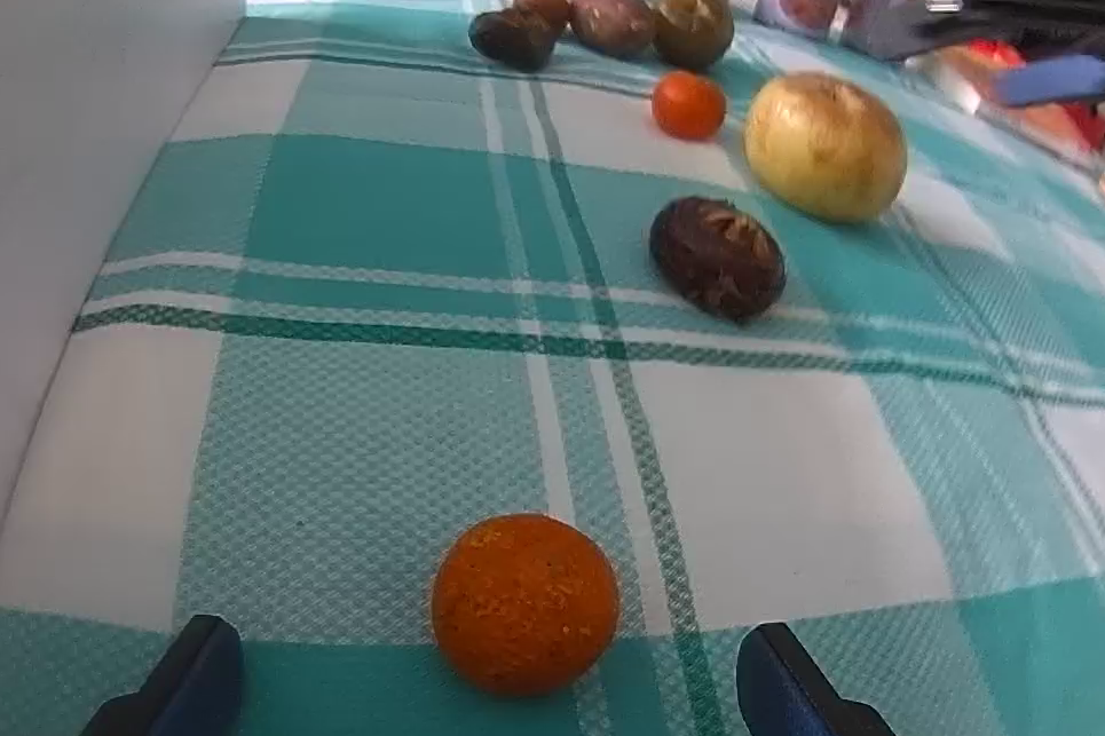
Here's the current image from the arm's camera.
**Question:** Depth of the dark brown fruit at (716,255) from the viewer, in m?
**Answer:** 0.189 metres.

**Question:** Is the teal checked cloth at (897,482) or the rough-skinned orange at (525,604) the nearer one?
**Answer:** The rough-skinned orange.

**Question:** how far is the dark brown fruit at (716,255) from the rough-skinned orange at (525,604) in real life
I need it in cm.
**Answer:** 12.7 centimetres.

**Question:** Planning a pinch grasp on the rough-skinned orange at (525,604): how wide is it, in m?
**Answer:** 0.032 metres.

